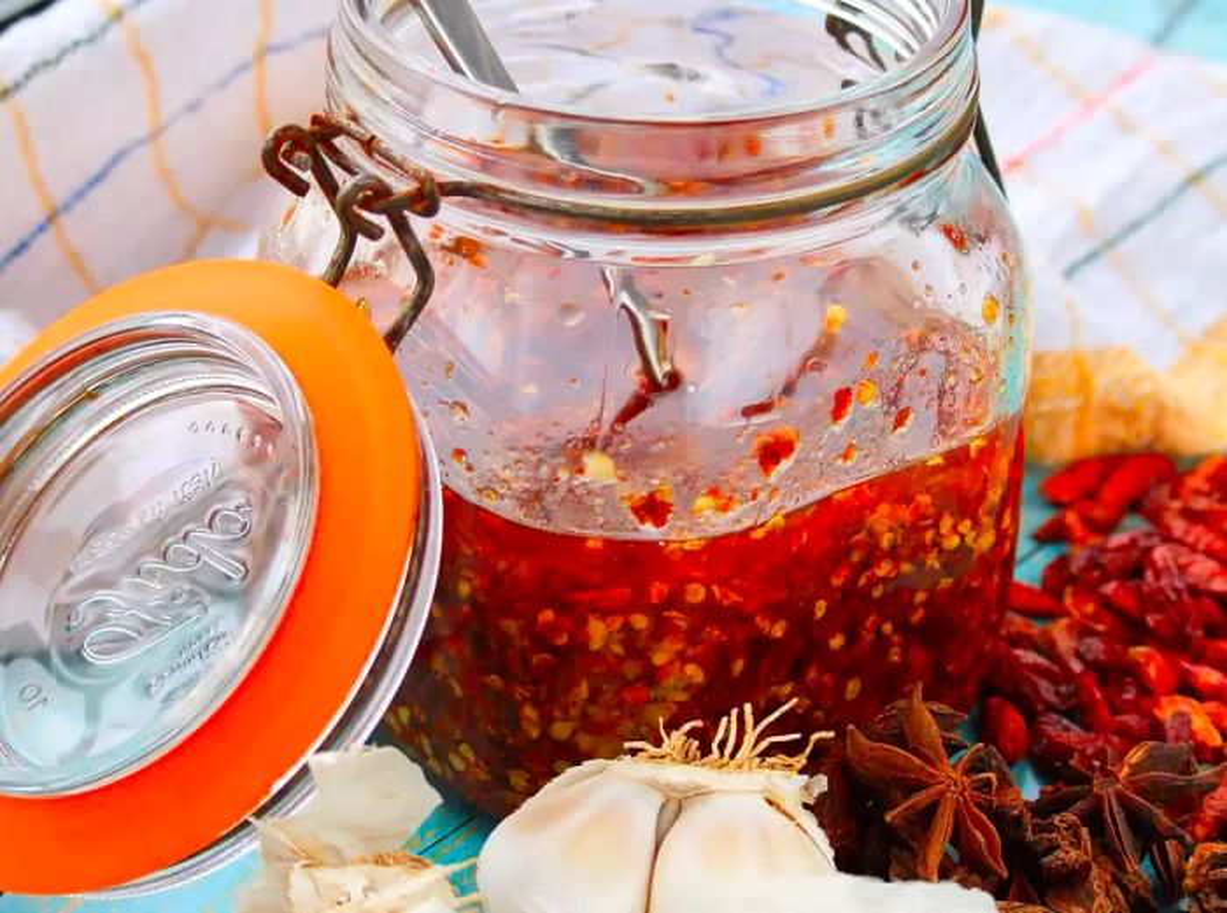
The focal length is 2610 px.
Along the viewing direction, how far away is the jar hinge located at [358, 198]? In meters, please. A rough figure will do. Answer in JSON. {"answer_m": 0.34}
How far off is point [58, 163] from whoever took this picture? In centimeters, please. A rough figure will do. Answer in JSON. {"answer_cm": 46}
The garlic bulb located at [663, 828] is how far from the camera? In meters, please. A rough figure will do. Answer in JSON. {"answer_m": 0.34}
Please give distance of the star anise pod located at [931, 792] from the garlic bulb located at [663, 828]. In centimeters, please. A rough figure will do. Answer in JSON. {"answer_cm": 4}
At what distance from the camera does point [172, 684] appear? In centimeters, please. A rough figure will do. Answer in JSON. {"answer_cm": 34}
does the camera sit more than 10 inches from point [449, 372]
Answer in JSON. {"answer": true}
